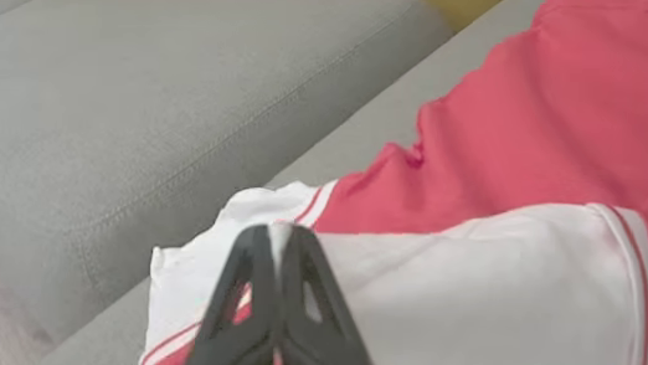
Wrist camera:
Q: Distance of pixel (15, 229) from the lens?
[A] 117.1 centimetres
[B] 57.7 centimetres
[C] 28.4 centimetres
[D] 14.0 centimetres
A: [B] 57.7 centimetres
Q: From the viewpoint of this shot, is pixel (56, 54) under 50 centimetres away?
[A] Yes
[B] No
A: [B] No
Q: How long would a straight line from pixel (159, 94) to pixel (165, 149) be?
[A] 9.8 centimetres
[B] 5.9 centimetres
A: [A] 9.8 centimetres
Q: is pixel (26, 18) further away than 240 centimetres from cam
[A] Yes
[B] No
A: [B] No
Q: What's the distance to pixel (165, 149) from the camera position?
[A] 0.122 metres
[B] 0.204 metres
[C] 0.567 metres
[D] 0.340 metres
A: [C] 0.567 metres
